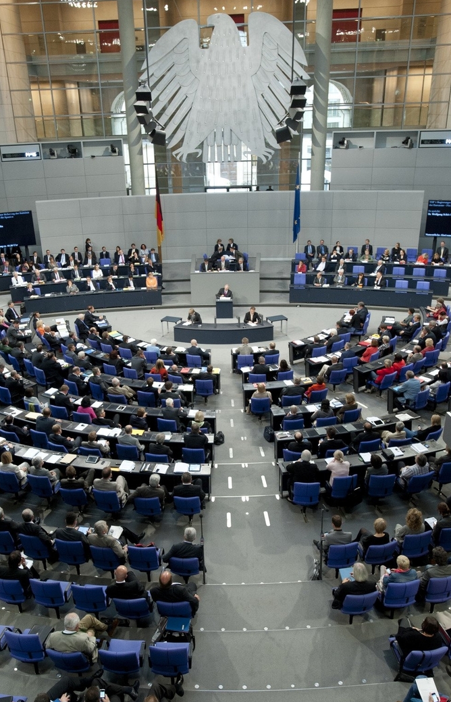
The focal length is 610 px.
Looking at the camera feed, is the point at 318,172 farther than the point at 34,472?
Yes

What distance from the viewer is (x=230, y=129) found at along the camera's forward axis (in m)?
22.5

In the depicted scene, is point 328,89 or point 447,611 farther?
point 328,89

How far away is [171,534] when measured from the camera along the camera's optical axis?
9704 millimetres

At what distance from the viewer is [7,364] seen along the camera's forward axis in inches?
677

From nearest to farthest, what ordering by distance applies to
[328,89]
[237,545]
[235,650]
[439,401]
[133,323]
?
[235,650]
[237,545]
[439,401]
[133,323]
[328,89]

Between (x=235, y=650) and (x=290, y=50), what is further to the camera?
(x=290, y=50)

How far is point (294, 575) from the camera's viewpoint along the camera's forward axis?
865 cm

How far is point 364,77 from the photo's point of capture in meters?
28.5

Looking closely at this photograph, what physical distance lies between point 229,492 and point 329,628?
3.76m

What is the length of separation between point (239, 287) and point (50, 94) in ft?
46.5

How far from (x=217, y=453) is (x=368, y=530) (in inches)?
148

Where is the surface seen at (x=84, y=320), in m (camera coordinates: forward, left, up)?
(19.15, 4.41, 0.92)

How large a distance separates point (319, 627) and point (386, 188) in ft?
75.4

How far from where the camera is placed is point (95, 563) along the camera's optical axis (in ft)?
27.4

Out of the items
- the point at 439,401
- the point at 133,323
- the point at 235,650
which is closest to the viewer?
the point at 235,650

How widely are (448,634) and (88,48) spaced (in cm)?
2858

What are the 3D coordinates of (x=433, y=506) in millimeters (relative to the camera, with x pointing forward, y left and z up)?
(10341, -3506, -2639)

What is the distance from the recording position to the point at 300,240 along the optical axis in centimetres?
2673

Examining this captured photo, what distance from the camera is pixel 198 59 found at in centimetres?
2112

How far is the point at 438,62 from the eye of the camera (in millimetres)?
27970

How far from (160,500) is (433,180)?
73.7 feet

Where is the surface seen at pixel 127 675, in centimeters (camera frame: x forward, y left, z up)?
(676, 112, -373)
